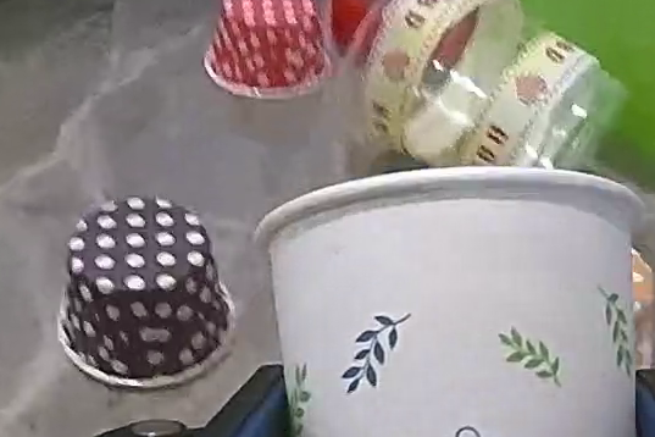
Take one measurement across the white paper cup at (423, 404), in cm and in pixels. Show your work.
Actual span ≈ 5.0 cm
Endpoints: (290, 405), (634, 404)
Span in pixels = √((634 − 290)² + (405 − 404)²) = 344 px
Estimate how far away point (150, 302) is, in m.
0.21
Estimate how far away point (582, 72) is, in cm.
27.8
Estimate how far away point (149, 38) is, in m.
0.36
